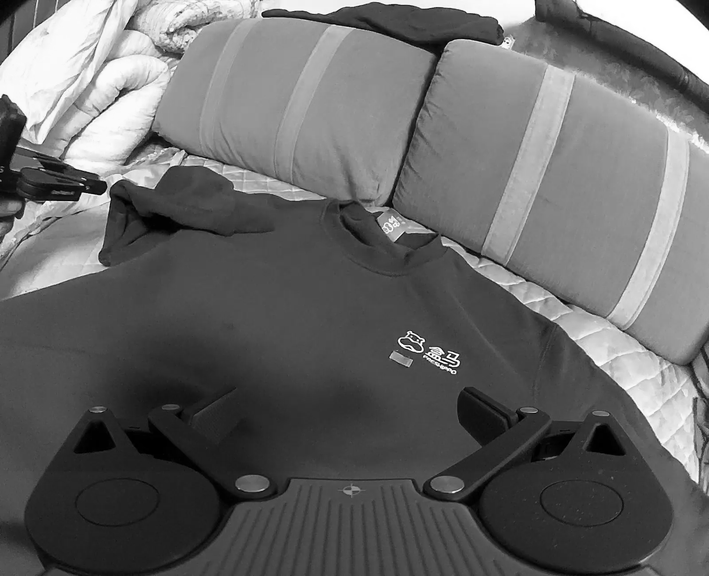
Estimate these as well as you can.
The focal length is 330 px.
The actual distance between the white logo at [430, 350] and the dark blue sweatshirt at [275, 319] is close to 15 cm.
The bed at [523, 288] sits 42 cm from the camera.
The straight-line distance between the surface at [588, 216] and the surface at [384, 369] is 34 cm.
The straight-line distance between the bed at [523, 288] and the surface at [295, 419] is 35 cm.
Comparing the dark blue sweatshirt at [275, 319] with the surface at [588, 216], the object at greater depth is the surface at [588, 216].
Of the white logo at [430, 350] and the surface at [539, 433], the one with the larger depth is the white logo at [430, 350].
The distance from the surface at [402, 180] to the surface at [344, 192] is 9 cm.
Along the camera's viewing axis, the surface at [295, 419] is 23 cm out.
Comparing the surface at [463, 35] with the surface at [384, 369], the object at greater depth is the surface at [463, 35].
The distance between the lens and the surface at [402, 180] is 49 cm.
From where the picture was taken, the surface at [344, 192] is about 52 cm away.
